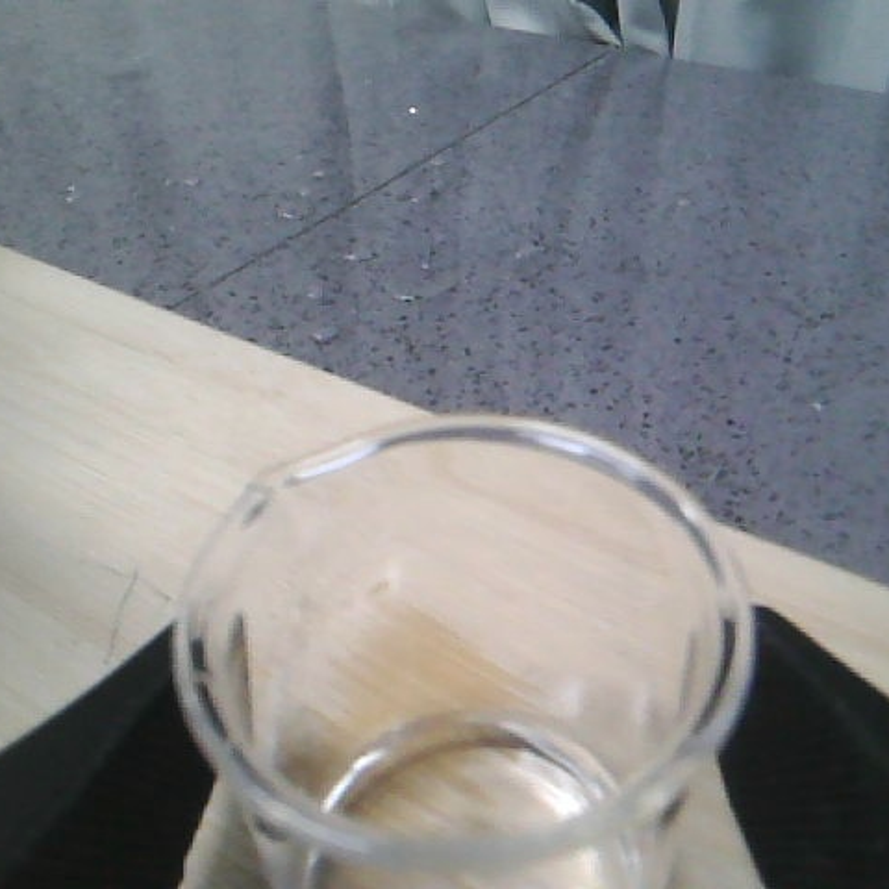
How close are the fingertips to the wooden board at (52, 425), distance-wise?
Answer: Estimated at 12.2 cm.
